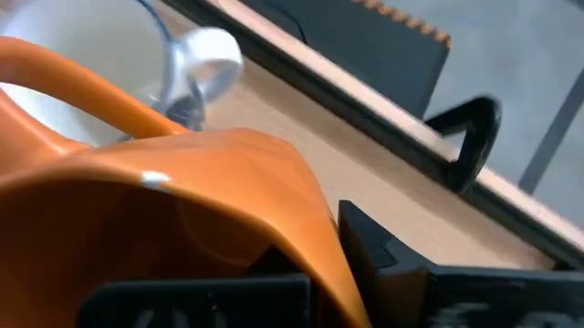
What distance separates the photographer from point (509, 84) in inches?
49.75

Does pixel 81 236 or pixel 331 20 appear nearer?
pixel 81 236

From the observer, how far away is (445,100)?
1.23 meters

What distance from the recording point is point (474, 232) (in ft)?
0.86

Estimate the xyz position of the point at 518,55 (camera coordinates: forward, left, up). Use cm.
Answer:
(128.2, -97.0, 48.1)

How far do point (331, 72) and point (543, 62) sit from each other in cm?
149.1

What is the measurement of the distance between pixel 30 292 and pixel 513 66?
163.2cm

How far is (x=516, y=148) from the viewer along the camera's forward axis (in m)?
1.24

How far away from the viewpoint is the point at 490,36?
4.192 ft

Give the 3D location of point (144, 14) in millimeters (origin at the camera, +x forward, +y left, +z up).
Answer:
(144, 75, 74)

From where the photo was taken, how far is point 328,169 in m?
0.25

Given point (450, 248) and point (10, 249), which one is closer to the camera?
point (10, 249)

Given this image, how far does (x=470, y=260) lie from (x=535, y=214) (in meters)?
0.10

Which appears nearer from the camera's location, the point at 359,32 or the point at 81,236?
the point at 81,236

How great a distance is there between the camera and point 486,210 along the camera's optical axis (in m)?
0.28

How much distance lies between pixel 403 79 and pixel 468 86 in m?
0.30

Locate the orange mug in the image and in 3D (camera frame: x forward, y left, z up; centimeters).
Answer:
(182, 227), at (12.8, 5.0, -2.7)

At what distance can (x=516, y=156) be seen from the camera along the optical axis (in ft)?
4.04
